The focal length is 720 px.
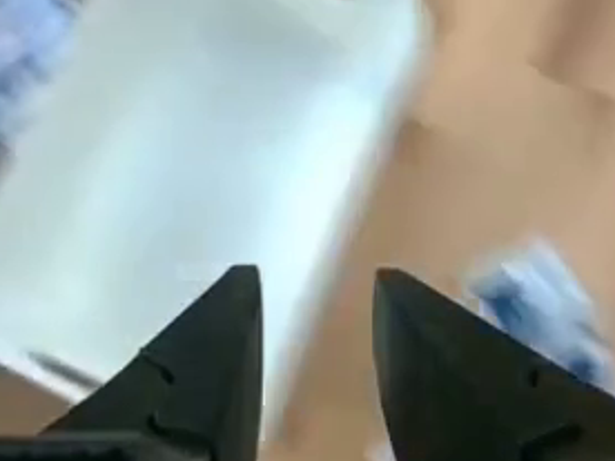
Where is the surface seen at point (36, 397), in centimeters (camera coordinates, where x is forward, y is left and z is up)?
(34.8, 13.2, -8.1)

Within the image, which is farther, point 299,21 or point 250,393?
point 299,21

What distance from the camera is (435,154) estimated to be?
0.347 metres

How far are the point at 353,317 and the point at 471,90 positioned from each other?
0.402ft

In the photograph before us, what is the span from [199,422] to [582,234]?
0.305 m

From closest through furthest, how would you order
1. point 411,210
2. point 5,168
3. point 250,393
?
point 250,393, point 5,168, point 411,210

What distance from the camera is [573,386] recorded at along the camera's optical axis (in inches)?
2.88

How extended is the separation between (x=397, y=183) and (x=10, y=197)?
0.575 ft

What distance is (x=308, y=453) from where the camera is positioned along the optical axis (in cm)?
33.5

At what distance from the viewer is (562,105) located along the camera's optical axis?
1.133ft

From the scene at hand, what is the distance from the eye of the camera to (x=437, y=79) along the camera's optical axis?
13.83 inches

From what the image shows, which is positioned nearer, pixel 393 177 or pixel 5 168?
pixel 5 168

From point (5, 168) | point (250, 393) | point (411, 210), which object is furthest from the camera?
point (411, 210)

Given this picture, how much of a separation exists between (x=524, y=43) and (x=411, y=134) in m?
0.071

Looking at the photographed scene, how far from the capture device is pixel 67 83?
0.293 meters

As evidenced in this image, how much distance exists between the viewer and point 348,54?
332 mm

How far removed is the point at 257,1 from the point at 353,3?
0.057 metres

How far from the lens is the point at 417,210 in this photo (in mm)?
345

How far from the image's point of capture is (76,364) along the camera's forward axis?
0.966ft

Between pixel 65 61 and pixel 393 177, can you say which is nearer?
pixel 65 61

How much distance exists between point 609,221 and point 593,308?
0.040 metres

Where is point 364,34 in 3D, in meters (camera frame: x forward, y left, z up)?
(0.308, -0.024, 0.085)

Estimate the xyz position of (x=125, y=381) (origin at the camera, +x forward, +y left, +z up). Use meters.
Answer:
(0.070, 0.018, -0.015)
